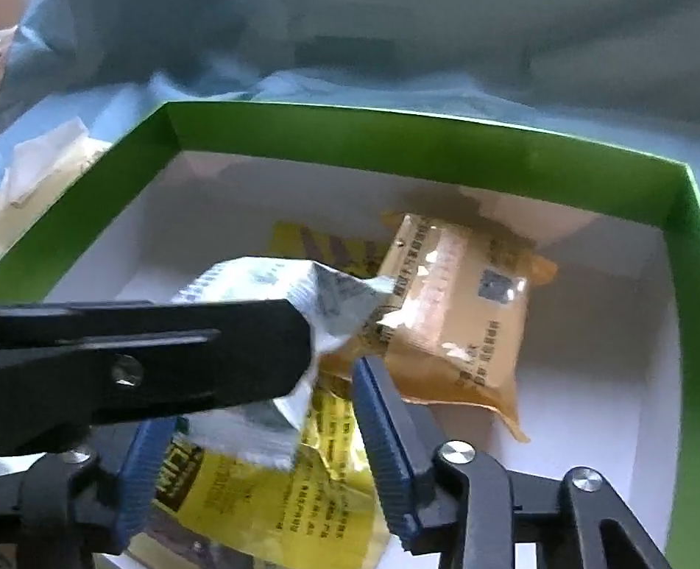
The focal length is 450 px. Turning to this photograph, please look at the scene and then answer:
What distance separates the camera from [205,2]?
1.293 ft

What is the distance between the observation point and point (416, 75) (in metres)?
0.344

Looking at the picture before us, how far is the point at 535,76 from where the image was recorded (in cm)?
31.6

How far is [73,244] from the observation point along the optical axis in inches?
7.58

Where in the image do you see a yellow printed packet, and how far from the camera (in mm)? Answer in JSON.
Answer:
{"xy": [272, 504], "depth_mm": 131}

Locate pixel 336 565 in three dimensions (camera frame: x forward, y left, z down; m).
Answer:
(0.114, 0.000, 0.082)

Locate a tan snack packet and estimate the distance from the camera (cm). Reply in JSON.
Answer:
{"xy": [456, 327], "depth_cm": 15.9}

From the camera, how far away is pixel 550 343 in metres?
0.186

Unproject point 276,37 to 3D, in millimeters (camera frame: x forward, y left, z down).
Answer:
(390, 64, -239)

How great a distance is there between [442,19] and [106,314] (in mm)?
384

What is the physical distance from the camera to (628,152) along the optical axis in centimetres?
15.6

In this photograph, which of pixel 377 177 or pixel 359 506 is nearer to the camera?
pixel 359 506

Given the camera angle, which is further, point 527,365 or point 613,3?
point 613,3

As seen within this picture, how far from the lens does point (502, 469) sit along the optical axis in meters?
0.079

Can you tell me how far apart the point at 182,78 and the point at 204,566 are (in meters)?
0.407

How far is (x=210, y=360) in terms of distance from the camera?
70mm

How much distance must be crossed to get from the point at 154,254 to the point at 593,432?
9.49 inches

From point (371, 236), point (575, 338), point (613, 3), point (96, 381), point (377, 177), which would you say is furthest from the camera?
point (613, 3)

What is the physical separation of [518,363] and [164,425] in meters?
0.145
